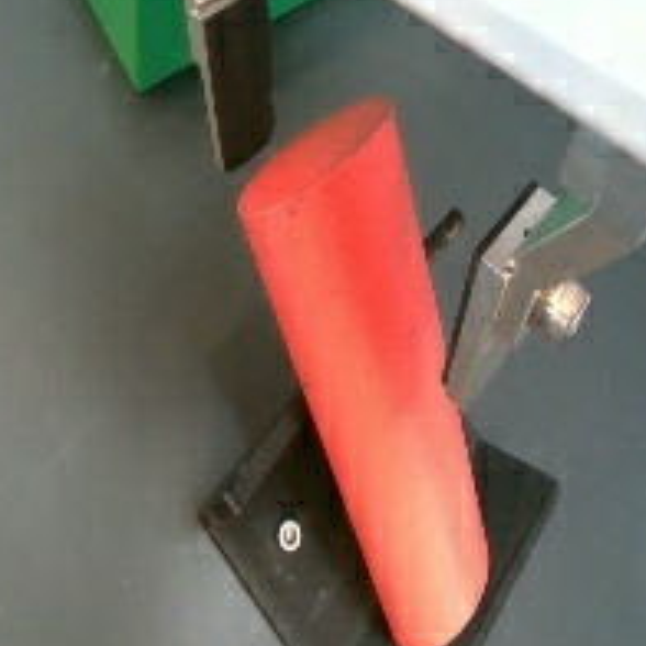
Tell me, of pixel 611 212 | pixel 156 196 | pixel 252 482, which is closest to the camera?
pixel 611 212

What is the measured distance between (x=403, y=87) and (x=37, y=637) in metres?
0.27

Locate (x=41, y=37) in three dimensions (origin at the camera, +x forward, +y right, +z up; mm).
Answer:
(239, -131, 100)

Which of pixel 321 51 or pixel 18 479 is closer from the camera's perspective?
pixel 18 479

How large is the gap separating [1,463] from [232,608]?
0.325 feet

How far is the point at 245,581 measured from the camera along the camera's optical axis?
0.674 ft

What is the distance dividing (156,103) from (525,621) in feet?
0.86

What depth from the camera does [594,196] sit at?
0.09 metres

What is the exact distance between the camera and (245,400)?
0.23 m

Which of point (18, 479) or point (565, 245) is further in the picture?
point (18, 479)

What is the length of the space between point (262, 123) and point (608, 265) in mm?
262

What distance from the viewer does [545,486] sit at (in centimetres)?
23.1

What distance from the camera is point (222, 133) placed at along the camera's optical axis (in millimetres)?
152

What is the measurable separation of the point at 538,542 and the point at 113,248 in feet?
0.77

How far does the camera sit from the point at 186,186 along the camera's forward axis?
0.24 m

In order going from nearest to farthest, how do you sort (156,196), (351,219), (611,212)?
(611,212), (351,219), (156,196)

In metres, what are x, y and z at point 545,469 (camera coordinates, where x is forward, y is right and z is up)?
(0.275, 0.120, -0.059)

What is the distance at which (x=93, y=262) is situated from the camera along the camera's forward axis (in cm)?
22.3

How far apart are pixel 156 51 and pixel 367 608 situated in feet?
0.68

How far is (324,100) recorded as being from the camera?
28.4 centimetres

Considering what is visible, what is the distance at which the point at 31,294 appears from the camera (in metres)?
0.21

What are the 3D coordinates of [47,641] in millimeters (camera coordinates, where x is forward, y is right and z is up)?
(184, -101, -88)

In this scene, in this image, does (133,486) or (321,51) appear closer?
(133,486)
